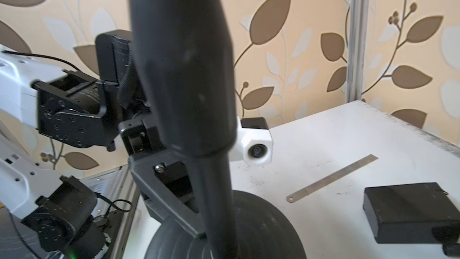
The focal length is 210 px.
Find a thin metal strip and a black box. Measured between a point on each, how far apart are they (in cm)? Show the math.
Thin metal strip: pixel (370, 159), depth ≈ 46.0 cm
Black box: pixel (412, 213), depth ≈ 29.7 cm
Gap across the image ≈ 7.9 cm
Depth gap = 46.0 − 29.7 = 16.3 cm
Straight-line distance = √(gap across the image² + depth gap²) = √(7.9² + 16.3²) = 18.1 cm
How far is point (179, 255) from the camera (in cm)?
14.1
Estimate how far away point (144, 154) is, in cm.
18.9
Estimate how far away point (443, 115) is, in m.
0.460
